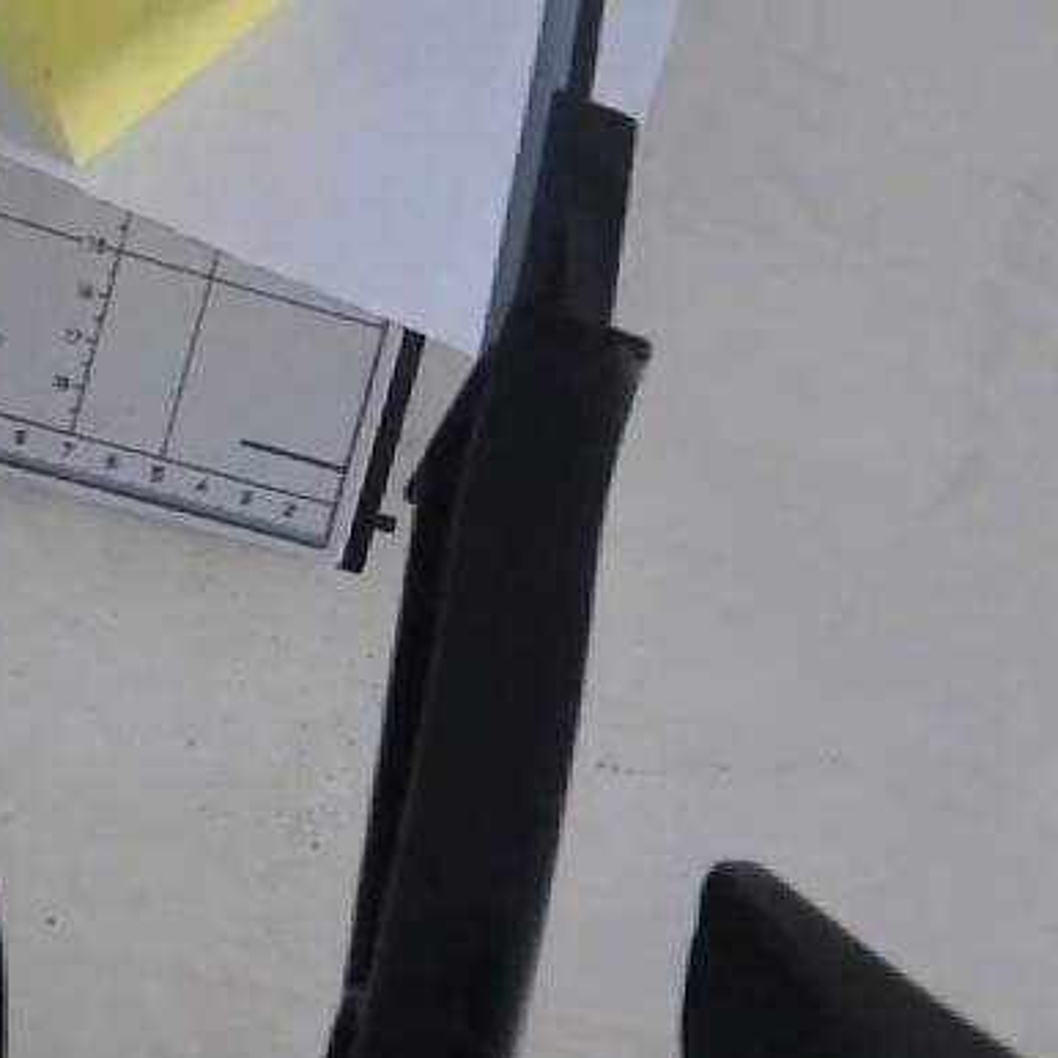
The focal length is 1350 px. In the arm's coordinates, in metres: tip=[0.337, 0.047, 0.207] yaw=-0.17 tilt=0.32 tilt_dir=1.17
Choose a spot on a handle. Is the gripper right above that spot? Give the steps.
Handle: at (483, 741)
Where the gripper would land: (348, 959)
Gap right in the image ≈ 0.008 m
Gap up in the image ≈ 0.023 m
Image right, in the arm's axes = (cos(yaw), sin(yaw)) = (cos(-0.17), sin(-0.17)) = (0.986, -0.169)
Image up, in the arm's axes = (-sin(yaw), cos(yaw)) = (0.169, 0.986)
Move = gap right × image right + gap up × image up = 0.008 × (0.986, -0.169) + 0.023 × (0.169, 0.986) = (0.012, 0.021) m
Goal = tip + move = (0.337, 0.047) + (0.012, 0.021) = (0.349, 0.068) m
Distance to move = √(0.012² + 0.021²) = 0.024 m
Lined up (within 0.02 m)? 0.024 ≥ 0.02, so no
